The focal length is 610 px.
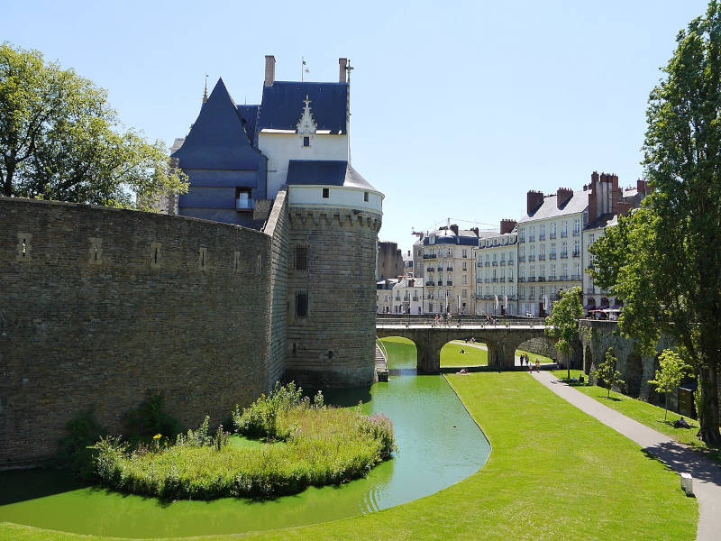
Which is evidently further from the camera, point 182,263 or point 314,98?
point 314,98

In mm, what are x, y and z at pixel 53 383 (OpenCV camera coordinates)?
(-8566, 3157, 16922)

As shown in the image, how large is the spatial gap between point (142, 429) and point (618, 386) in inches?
1076

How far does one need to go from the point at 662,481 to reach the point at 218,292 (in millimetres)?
15239

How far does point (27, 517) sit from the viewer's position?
14328 mm

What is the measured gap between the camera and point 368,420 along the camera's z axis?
22547mm

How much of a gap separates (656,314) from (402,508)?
13.0 metres

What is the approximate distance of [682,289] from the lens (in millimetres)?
21656

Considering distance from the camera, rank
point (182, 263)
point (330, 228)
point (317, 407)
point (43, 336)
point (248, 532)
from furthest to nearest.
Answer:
point (330, 228)
point (317, 407)
point (182, 263)
point (43, 336)
point (248, 532)

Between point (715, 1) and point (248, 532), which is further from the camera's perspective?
point (715, 1)

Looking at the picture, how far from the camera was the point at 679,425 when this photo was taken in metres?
24.4

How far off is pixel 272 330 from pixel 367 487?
12111 mm

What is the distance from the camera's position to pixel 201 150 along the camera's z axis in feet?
116

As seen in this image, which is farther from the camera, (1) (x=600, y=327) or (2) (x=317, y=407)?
(1) (x=600, y=327)

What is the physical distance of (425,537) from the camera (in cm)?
1348

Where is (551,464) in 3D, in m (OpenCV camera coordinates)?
(6.12, 6.23, 19.45)

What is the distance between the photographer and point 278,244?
3038 centimetres

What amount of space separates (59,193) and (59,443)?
13.6 metres

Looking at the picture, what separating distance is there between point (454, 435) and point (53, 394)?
49.4ft

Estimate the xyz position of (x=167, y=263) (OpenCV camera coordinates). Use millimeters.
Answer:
(-6218, -217, 19500)

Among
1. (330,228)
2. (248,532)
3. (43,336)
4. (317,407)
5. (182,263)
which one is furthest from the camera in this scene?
(330,228)

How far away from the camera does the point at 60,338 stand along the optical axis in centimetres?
1708

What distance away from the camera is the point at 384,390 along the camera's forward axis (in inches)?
1404
